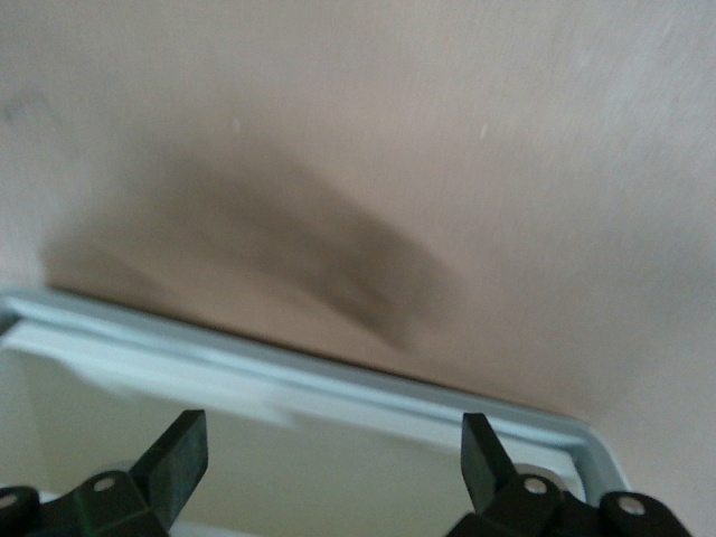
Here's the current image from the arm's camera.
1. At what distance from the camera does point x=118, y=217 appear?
Point x=118, y=217 sits about 16.6 cm away.
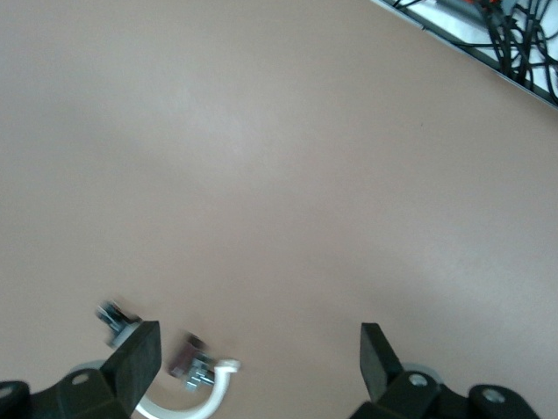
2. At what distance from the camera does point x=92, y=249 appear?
Point x=92, y=249 sits about 54.2 cm away.
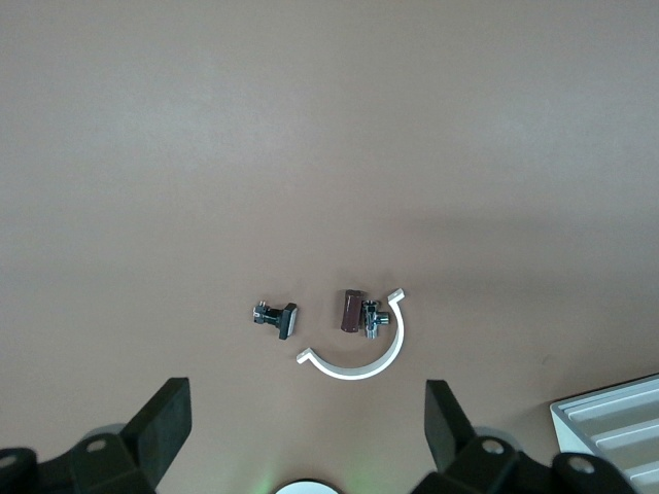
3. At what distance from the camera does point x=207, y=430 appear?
Point x=207, y=430 sits about 67.8 cm away.
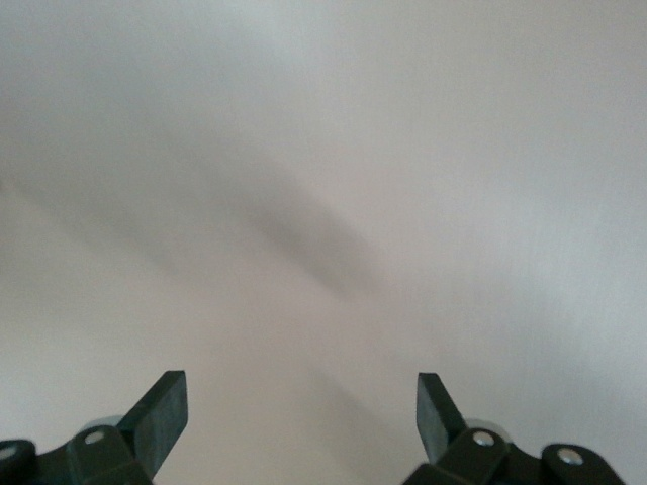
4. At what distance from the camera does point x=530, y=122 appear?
Point x=530, y=122 sits about 21.1 cm away.
